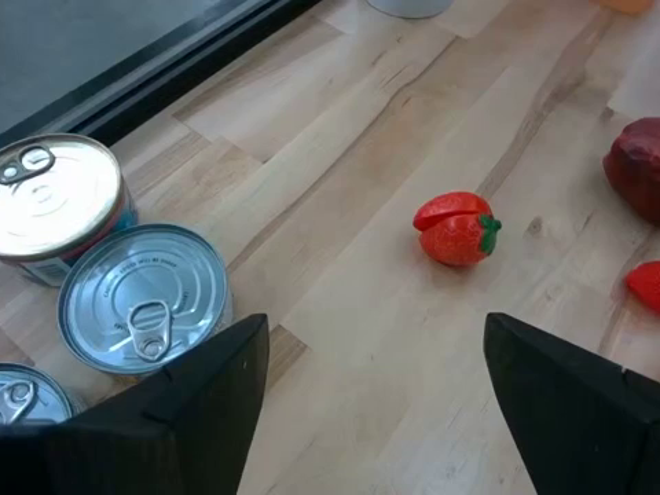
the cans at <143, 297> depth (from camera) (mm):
233
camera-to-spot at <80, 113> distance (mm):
317
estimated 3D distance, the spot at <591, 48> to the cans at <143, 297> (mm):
441
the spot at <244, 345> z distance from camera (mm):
86
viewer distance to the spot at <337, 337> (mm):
258
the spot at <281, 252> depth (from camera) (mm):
286
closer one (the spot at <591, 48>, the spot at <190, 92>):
spot at <190, 92>
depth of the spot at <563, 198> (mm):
318
